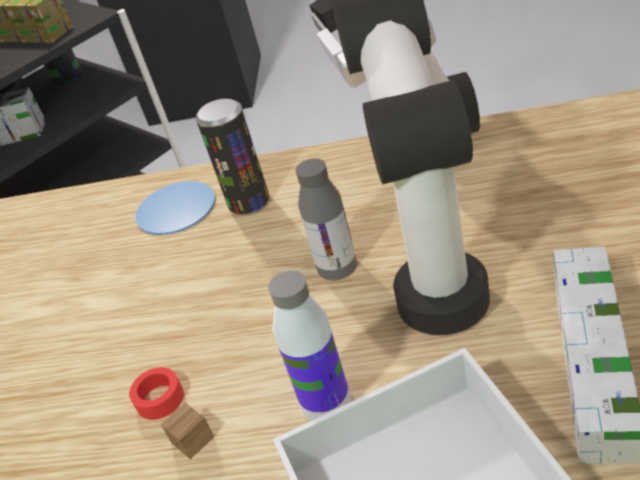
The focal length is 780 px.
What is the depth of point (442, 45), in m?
2.674
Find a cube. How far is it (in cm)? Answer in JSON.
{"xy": [187, 430], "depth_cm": 66.2}
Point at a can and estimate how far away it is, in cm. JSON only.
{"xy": [233, 156], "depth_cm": 87.2}
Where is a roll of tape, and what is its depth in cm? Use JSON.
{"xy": [160, 403], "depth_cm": 70.5}
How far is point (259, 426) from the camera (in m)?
0.685
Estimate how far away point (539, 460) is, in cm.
56.4
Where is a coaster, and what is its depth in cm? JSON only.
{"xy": [175, 208], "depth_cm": 96.5}
